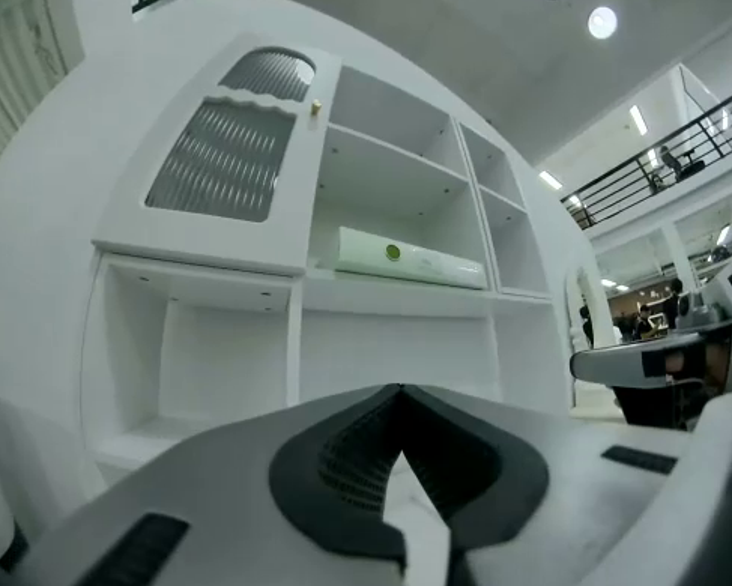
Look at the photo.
Camera-to-surface at (607, 275) range? Use centimetres. Digits only.
Answer:
332.5
Taking depth into account, what's the distance between the surface at (537, 266) and the surface at (393, 305)? Use centimetres. Digits only.
Answer:
49.0
Guess how far the surface at (203, 290) is from the lens. Use centimetres. Digits only.
Answer:
31.9
